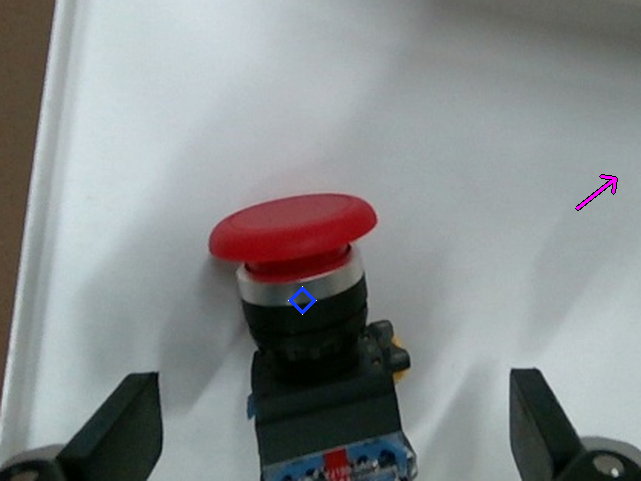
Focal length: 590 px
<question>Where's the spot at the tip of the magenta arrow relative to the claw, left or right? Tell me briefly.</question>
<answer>From what I can see, right.</answer>
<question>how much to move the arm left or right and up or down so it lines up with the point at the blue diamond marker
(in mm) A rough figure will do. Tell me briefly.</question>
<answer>5 millimetres to the left and 34 millimetres up.</answer>
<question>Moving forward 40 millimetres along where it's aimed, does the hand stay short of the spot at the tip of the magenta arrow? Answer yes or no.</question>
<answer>No.</answer>
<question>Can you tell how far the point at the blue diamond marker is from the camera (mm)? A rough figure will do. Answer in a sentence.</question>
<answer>It's about 128 millimetres away.</answer>
